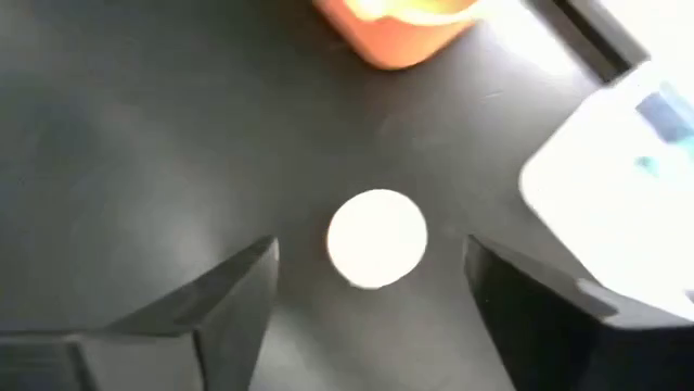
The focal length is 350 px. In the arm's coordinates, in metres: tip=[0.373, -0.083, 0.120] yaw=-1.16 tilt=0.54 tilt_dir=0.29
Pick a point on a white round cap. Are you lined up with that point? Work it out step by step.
White round cap: at (376, 231)
Where the gripper would land: (358, 253)
Error right in the picture ≈ 0.009 m
Error up in the picture ≈ 0.010 m
Picture right, in the arm's axes = (cos(yaw), sin(yaw)) = (cos(-1.16), sin(-1.16)) = (0.399, -0.917)
Picture up, in the arm's axes = (-sin(yaw), cos(yaw)) = (0.917, 0.399)
Move = error right · picture right + error up · picture up = 0.009 · (0.399, -0.917) + 0.010 · (0.917, 0.399) = (0.013, -0.004) m
New position = tip + move = (0.373, -0.083) + (0.013, -0.004) = (0.386, -0.087) m
Distance to move = √(0.013² + (-0.004)²) = 0.014 m
Lined up (within 0.02 m)? 0.014 < 0.02, so yes
